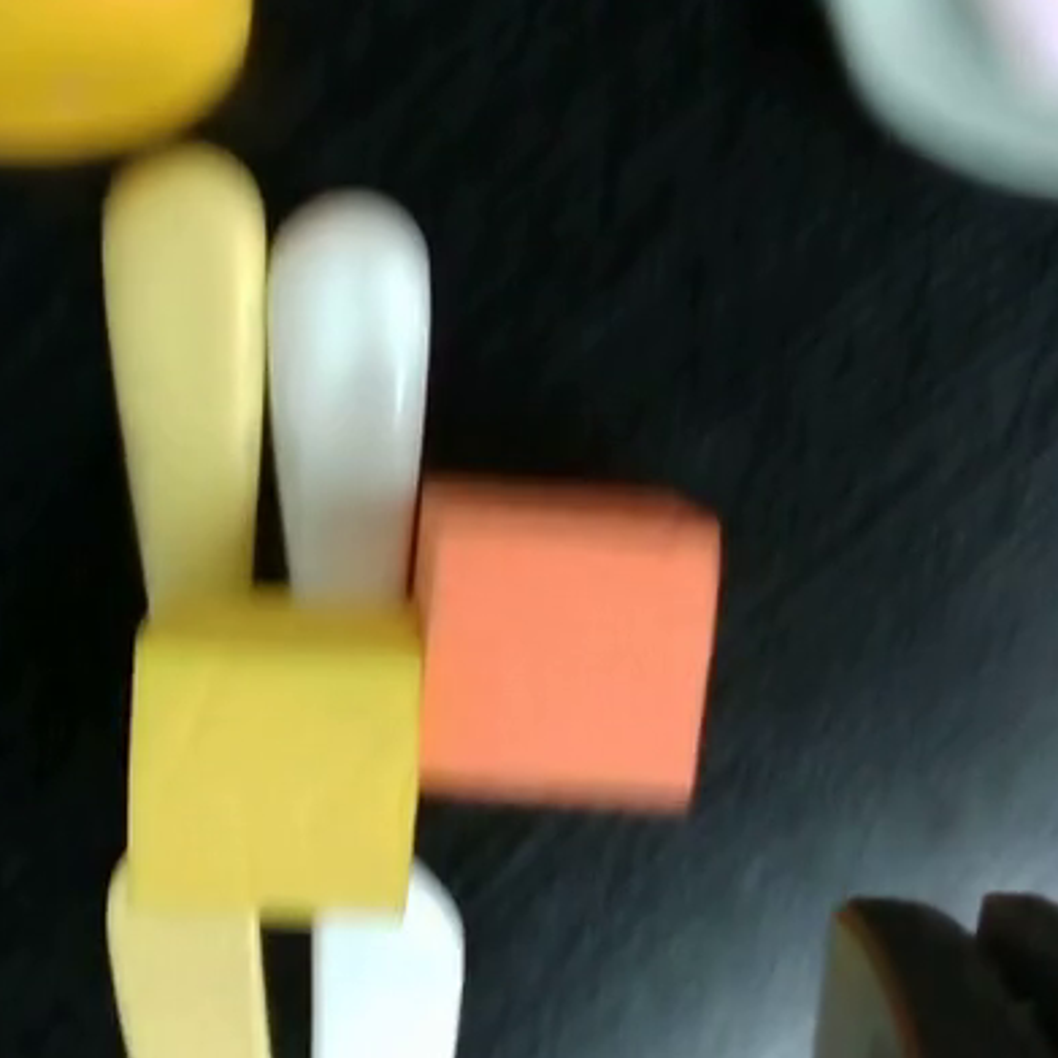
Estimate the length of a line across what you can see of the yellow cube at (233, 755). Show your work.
Actual size: about 3.7 cm
Opposite edges: (130, 753), (417, 761)
Size in pixels = sqrt((417 - 130)^2 + (761 - 753)^2) = 287 px
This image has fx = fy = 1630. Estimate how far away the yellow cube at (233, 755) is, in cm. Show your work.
Distance = focal length * actual size / size in pixels = 1630 * 3.7 / 287 = 21.0 cm
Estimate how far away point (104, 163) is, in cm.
22.9
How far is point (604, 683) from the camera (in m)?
0.216
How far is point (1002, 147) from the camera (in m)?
0.230
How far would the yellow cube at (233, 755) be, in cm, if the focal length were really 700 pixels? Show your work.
Distance = focal length * actual size / size in pixels = 700 * 3.7 / 287 = 9.0 cm
